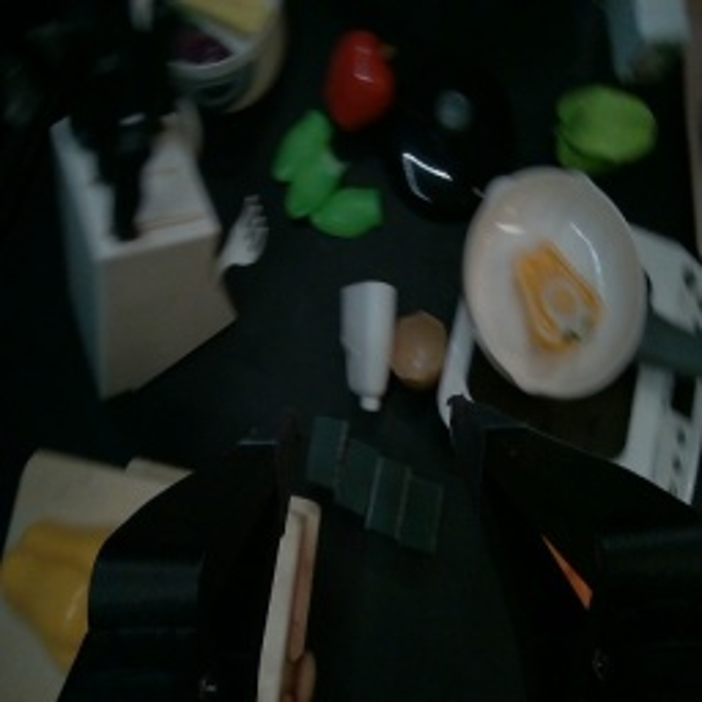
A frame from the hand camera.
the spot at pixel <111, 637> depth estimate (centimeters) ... 7.0
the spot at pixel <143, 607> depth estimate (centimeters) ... 7.0
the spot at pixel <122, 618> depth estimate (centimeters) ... 7.0
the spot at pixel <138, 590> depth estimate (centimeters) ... 7.0
